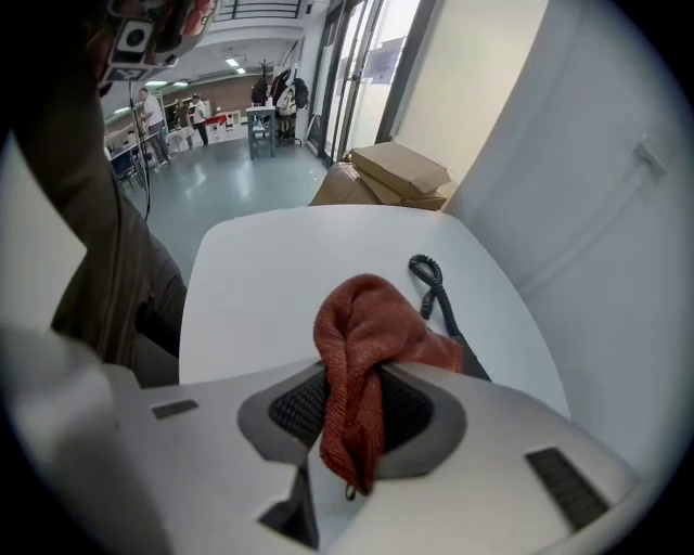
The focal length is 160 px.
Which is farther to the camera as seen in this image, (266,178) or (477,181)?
(266,178)

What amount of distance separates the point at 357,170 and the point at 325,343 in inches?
22.31

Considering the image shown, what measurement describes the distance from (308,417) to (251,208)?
1.709 meters

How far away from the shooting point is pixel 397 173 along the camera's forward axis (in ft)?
1.305

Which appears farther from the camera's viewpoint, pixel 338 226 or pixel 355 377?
pixel 338 226

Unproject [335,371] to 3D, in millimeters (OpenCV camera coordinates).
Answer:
(-9, 57, 88)

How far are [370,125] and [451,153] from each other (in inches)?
35.38

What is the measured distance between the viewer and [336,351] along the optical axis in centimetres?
9.4

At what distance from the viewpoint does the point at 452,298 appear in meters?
0.240

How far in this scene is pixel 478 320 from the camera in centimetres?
22.6

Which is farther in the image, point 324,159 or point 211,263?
point 324,159

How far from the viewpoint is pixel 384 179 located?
0.431 meters

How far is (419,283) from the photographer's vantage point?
0.796 ft

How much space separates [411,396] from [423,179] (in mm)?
486

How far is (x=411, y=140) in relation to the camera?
0.870 metres

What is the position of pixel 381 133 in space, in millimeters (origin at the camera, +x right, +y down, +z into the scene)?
(230, -1068, 998)

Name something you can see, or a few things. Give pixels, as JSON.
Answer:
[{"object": "red cloth", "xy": [362, 324]}]

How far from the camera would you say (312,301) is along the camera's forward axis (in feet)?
0.627
